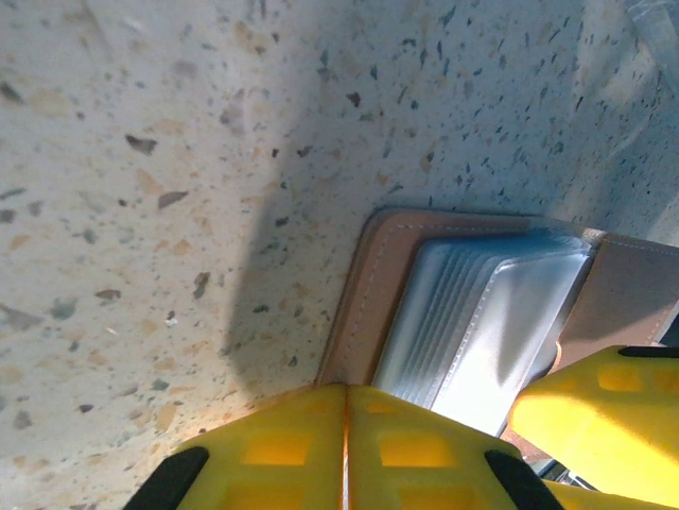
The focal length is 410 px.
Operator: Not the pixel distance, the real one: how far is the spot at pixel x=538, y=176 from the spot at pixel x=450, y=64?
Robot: 5.4 cm
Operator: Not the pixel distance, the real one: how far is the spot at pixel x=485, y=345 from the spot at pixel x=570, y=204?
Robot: 6.6 cm
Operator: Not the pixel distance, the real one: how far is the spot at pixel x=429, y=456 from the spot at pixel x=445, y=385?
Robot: 2.6 cm
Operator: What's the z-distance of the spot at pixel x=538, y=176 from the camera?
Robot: 11.1 cm
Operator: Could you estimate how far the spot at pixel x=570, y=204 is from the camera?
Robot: 13.4 cm
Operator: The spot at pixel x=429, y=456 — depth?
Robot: 7.0 cm
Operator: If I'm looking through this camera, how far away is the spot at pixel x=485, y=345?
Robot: 9.8 cm
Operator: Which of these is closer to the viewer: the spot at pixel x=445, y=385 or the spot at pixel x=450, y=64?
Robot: The spot at pixel x=450, y=64
